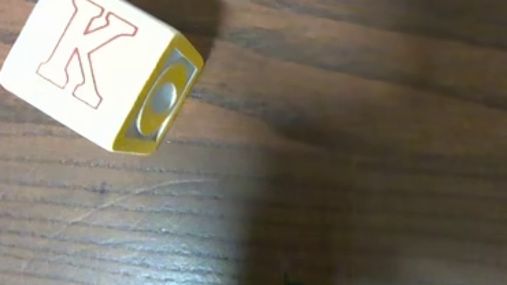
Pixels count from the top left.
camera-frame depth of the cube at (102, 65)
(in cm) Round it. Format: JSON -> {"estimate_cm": 9}
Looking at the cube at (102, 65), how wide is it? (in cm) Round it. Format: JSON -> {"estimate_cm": 4}
